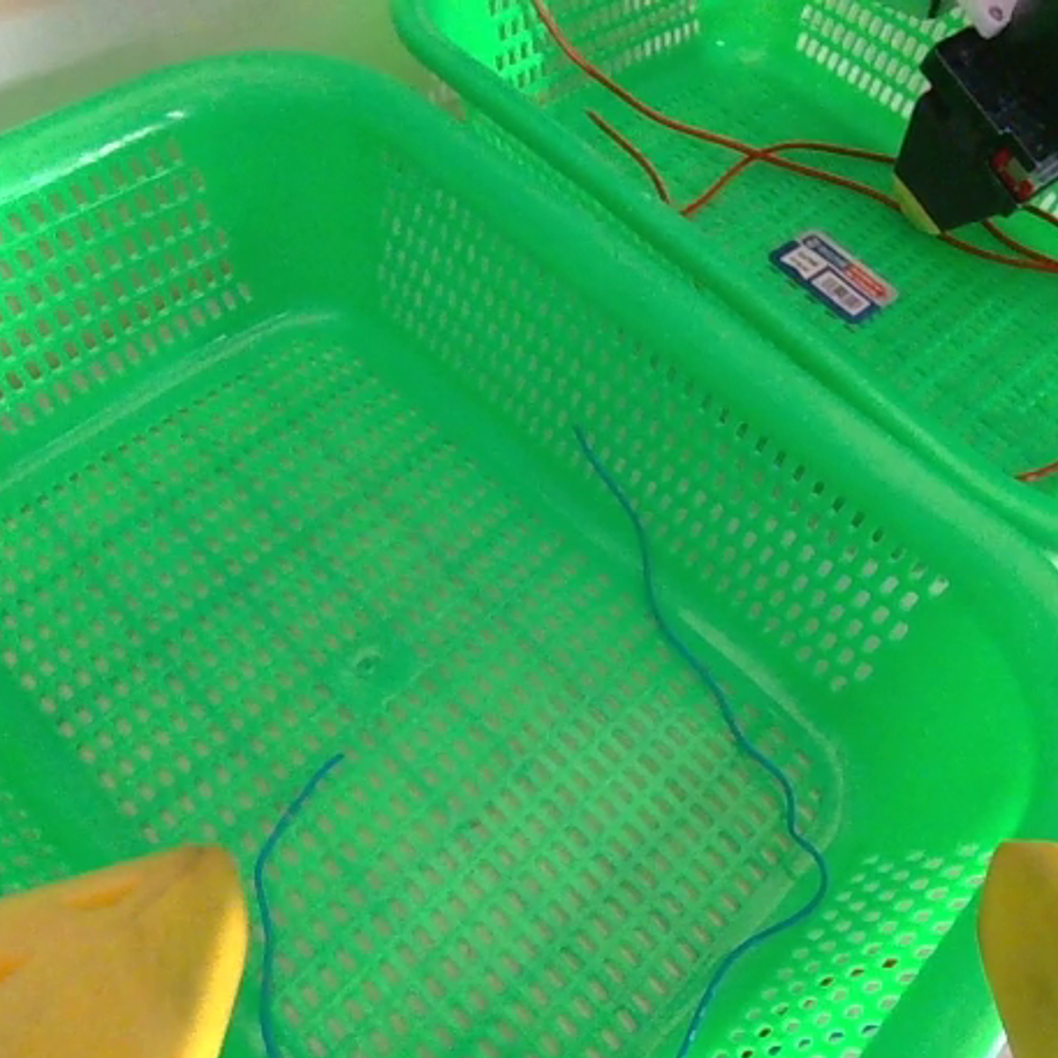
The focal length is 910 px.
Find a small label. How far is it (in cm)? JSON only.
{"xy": [813, 260], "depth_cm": 42.1}
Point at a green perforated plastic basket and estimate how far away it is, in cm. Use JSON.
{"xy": [998, 369], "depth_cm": 39.9}
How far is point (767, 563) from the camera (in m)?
0.30
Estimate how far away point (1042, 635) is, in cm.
23.4
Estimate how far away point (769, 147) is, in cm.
45.6
